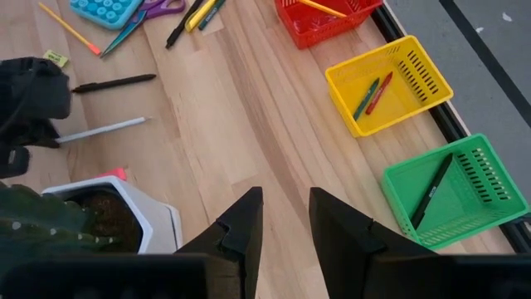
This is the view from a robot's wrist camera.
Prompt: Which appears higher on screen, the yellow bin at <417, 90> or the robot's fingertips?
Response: The yellow bin at <417, 90>.

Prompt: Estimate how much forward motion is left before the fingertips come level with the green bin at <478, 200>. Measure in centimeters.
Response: 24.6 centimetres.

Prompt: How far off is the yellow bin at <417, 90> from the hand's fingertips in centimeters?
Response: 41.3 centimetres.

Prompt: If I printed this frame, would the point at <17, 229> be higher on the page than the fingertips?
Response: No.

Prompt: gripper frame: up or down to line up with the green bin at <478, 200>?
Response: Down.

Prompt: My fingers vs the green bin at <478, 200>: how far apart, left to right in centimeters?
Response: Right 30.5 centimetres.

